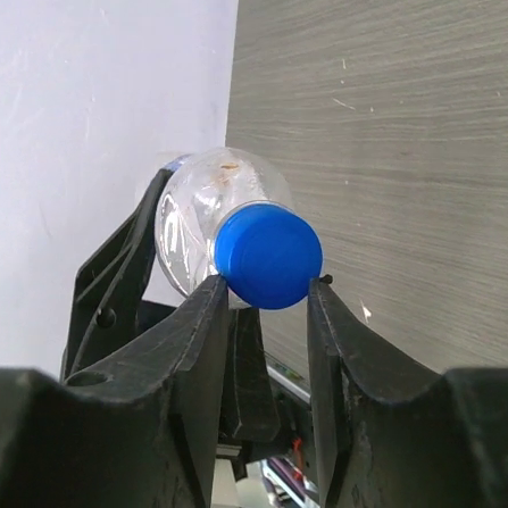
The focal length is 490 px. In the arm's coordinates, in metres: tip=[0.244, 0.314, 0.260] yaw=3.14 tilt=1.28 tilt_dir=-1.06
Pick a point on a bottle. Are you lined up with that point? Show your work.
Bottle: pixel (232, 232)
Where the gripper would land if it went straight down: (266, 292)
Gap right in the picture ≈ 0.000 m
Gap up in the picture ≈ 0.018 m
Picture right, in the arm's axes = (cos(yaw), sin(yaw)) = (cos(3.14), sin(3.14)) = (-1.000, 0.002)
Picture up, in the arm's axes = (-sin(yaw), cos(yaw)) = (-0.002, -1.000)
Move = gap right * picture right + gap up * picture up = 0.000 * (-1.000, 0.002) + 0.018 * (-0.002, -1.000) = (0.000, -0.018) m
Goal = tip + move = (0.244, 0.314) + (0.000, -0.018) = (0.244, 0.296) m
Length of the move = sqrt(0.000^2 + (-0.018)^2) = 0.018 m
Lined up (within 0.02 m)? 0.018 < 0.02, so yes
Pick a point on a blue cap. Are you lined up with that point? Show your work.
Blue cap: pixel (268, 257)
Where the gripper would land if it went straight down: (266, 292)
Gap right in the picture ≈ 0.006 m
Gap up in the picture ≈ 0.010 m
Picture right, in the arm's axes = (cos(yaw), sin(yaw)) = (cos(3.14), sin(3.14)) = (-1.000, 0.002)
Picture up, in the arm's axes = (-sin(yaw), cos(yaw)) = (-0.002, -1.000)
Move = gap right * picture right + gap up * picture up = 0.006 * (-1.000, 0.002) + 0.010 * (-0.002, -1.000) = (-0.006, -0.010) m
Goal = tip + move = (0.244, 0.314) + (-0.006, -0.010) = (0.238, 0.304) m
Length of the move = sqrt((-0.006)^2 + (-0.010)^2) = 0.012 m
Lined up (within 0.02 m)? 0.012 < 0.02, so yes
